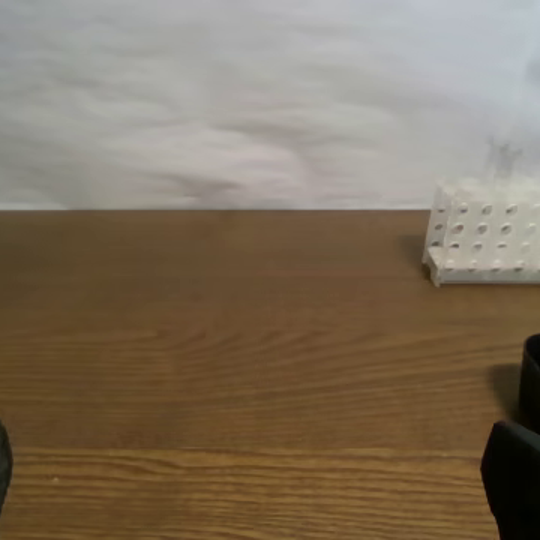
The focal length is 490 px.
- After exchanging the two side halves of this picture, would the right half contain the white perforated plastic rack at x=525, y=231?
- No.
- Where should a robot be, left or right of the white perforated plastic rack at x=525, y=231, to push it away from the side edge of the picture it's nearest?
- Right.
